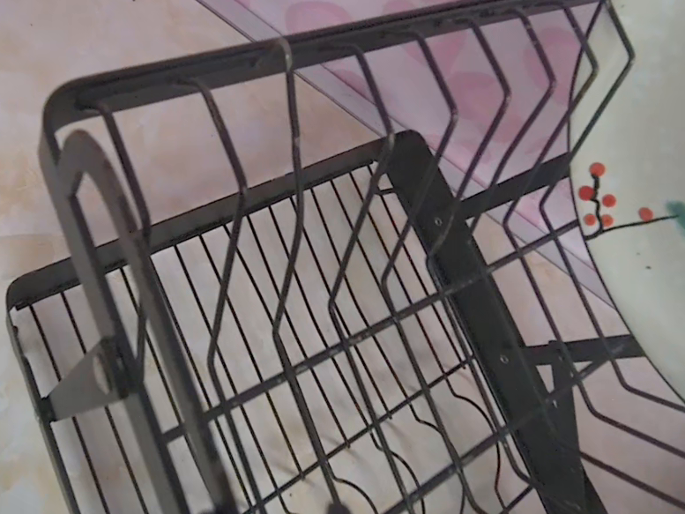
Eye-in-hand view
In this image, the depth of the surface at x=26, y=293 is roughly 312 mm.
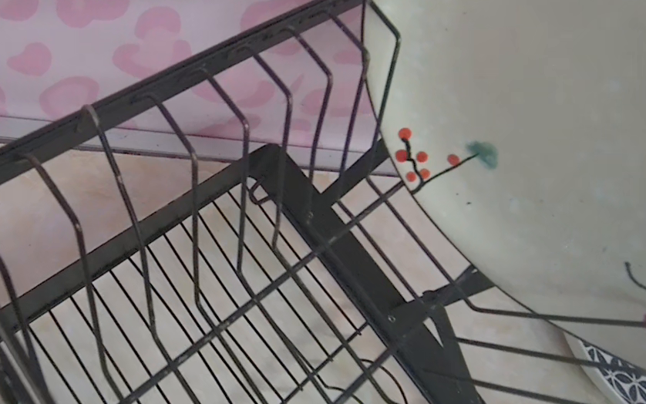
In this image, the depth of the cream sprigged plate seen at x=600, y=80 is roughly 214 mm.
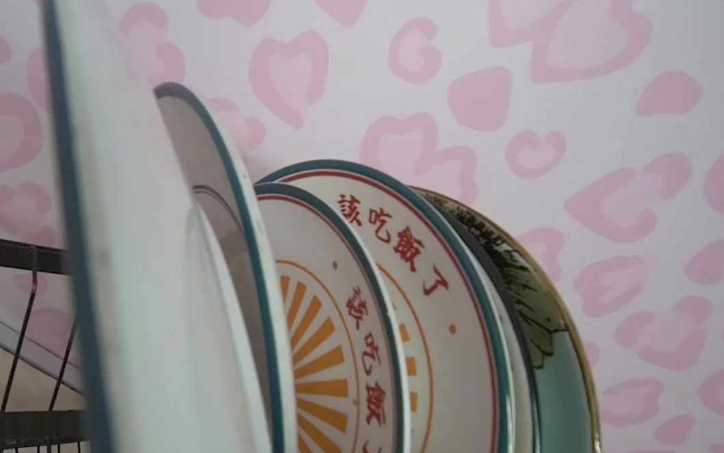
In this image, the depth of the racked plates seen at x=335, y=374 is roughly 163 mm.
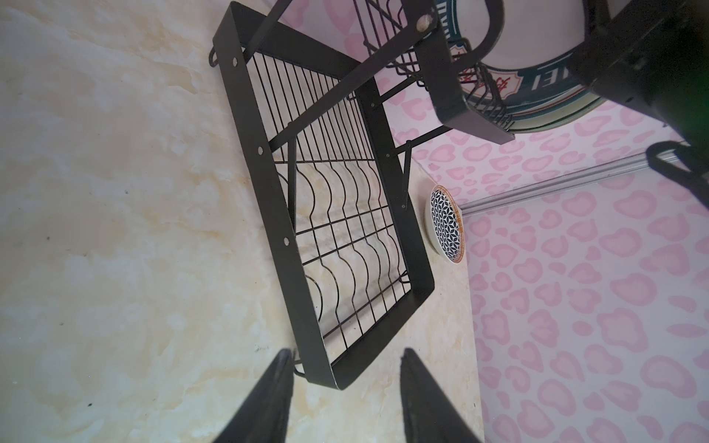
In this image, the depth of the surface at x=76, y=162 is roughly 202 mm.
